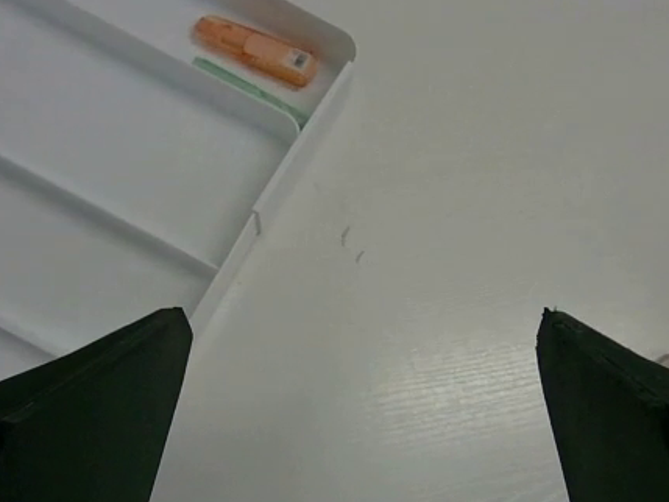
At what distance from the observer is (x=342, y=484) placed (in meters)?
0.356

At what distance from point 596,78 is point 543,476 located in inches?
11.42

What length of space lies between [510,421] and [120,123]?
1.018 ft

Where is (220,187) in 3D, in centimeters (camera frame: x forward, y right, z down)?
(39.5, -7.1, -4.0)

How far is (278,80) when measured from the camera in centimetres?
41.8

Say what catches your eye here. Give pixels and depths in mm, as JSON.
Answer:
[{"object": "tray", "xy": [36, 141], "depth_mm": 394}]

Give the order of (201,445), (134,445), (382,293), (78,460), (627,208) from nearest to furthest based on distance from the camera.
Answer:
1. (78,460)
2. (134,445)
3. (201,445)
4. (382,293)
5. (627,208)

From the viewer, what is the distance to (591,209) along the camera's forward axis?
0.416 meters

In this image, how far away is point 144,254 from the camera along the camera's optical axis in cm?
38.0

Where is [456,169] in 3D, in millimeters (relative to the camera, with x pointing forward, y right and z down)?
(417, 84, -57)

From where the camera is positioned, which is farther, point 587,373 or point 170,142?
point 170,142

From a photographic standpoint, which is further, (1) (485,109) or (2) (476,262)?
(1) (485,109)

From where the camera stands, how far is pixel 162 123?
0.403 meters

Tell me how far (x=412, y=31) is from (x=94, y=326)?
0.967 feet

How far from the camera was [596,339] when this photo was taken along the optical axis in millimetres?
115

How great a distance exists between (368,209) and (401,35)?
0.457 feet

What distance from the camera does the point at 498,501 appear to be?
0.359 meters

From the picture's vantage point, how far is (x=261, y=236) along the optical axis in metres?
0.393
